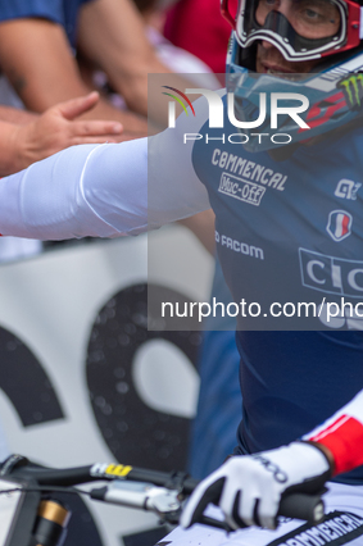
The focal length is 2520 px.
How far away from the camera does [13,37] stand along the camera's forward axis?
7895mm

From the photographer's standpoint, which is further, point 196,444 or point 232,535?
point 196,444

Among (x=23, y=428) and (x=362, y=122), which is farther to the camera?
(x=23, y=428)

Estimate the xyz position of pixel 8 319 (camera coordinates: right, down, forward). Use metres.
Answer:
(-0.57, 0.15, 8.34)

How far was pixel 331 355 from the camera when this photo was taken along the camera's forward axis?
5.28 meters

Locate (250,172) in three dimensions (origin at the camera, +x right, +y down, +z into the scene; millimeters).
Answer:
(148, -214, 5361)

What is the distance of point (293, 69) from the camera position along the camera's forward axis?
5.24 meters

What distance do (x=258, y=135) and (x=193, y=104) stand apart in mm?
553

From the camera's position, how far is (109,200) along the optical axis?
5528mm

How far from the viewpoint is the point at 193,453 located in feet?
27.2

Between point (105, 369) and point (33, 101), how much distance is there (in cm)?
116

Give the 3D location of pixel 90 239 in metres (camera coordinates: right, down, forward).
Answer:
(-0.33, -0.12, 9.10)

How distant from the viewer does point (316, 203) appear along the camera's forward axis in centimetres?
522

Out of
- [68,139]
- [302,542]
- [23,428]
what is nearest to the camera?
[302,542]

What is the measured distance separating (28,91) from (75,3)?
1039 mm

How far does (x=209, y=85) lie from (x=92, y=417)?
4.76 feet

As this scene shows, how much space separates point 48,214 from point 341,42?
0.84 metres

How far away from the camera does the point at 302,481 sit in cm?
389

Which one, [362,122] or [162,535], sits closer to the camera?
[362,122]

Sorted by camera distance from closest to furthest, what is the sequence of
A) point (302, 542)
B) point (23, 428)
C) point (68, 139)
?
point (302, 542)
point (68, 139)
point (23, 428)

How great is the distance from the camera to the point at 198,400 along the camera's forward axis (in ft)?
27.2

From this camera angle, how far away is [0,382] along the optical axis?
8.19m

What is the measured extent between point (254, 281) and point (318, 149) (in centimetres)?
39
